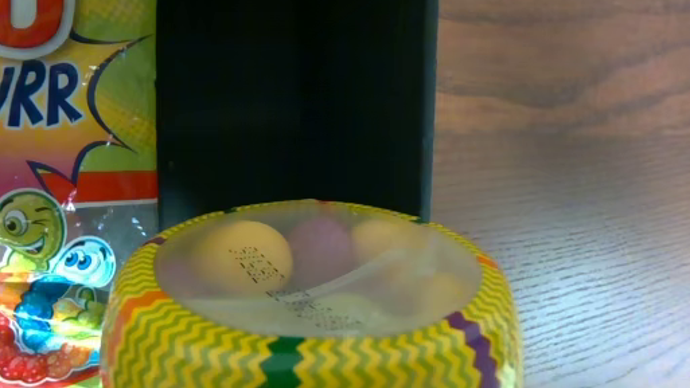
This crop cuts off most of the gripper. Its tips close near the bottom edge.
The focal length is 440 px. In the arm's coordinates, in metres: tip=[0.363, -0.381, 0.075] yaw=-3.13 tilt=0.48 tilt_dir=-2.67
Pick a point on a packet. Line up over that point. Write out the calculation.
Packet: pixel (15, 163)
Where the gripper would land: (216, 273)
Error right in the image ≈ -0.054 m
Error up in the image ≈ 0.046 m
Image right, in the arm's axes = (cos(yaw), sin(yaw)) = (cos(-3.13), sin(-3.13)) = (-1.000, -0.012)
Image up, in the arm's axes = (-sin(yaw), cos(yaw)) = (0.012, -1.000)
Move = error right · image right + error up · image up = -0.054 · (-1.000, -0.012) + 0.046 · (0.012, -1.000) = (0.055, -0.045) m
New position = tip + move = (0.363, -0.381) + (0.055, -0.045) = (0.418, -0.426) m
Length of the move = √(0.055² + (-0.045)²) = 0.071 m
Lined up already (within 0.02 m)? 0.071 ≥ 0.02, so no
